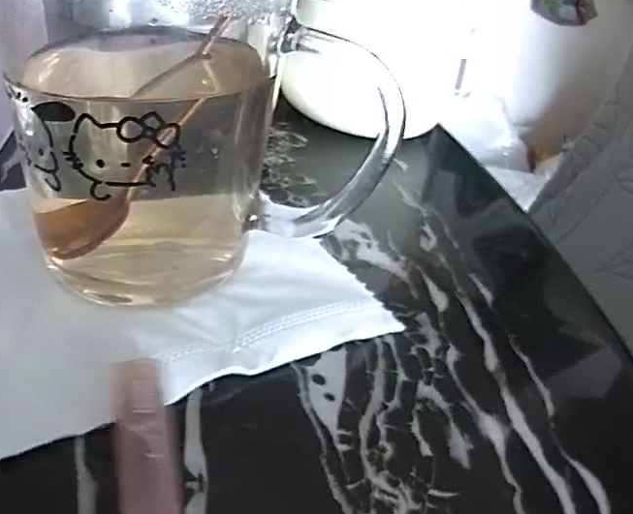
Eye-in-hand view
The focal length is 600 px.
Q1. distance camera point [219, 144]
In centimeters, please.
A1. ~15.7 cm.

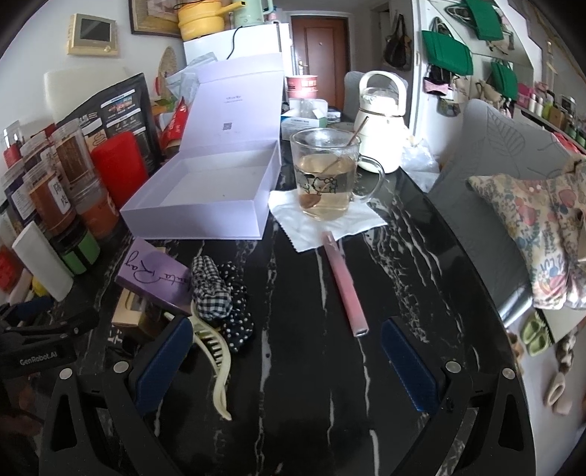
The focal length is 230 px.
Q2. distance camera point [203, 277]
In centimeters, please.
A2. ~20.3 cm.

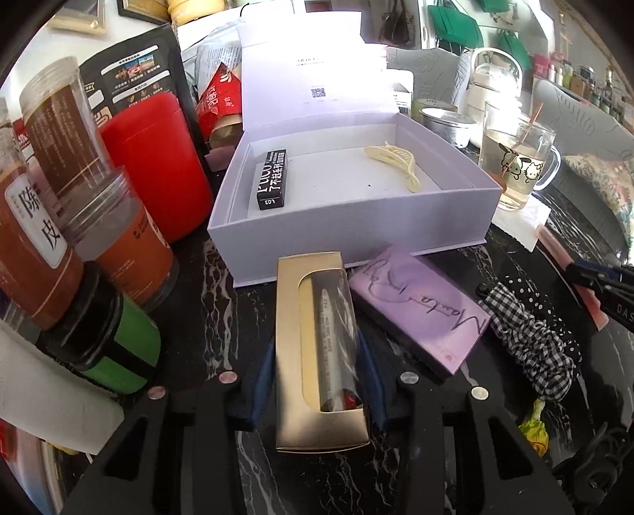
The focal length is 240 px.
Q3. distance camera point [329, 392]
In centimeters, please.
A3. ~7.8 cm.

